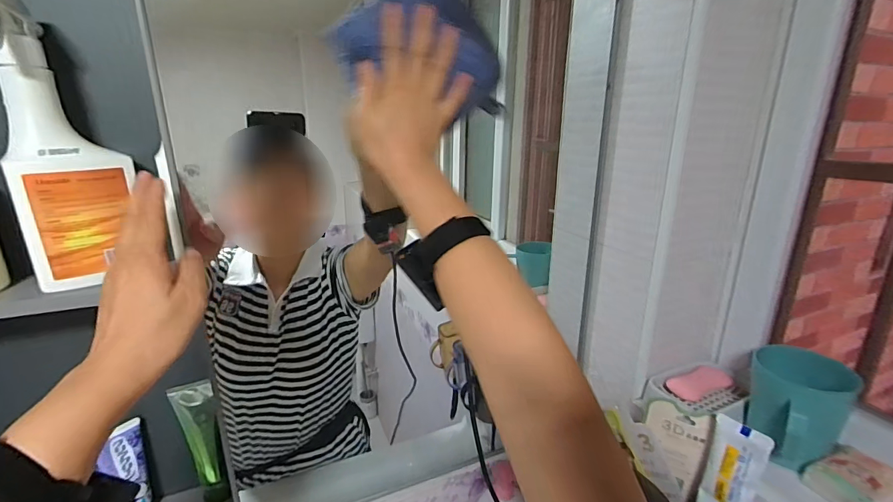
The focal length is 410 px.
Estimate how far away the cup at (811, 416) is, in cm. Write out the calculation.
Endpoints: (797, 347), (797, 472)
Physical span ≈ 13.1 cm
Span in the image = 472 − 347 = 125 px
Distance from the camera = focal length × physical span ÷ span in the image = 410 × 13.1 ÷ 125 = 43.0 cm
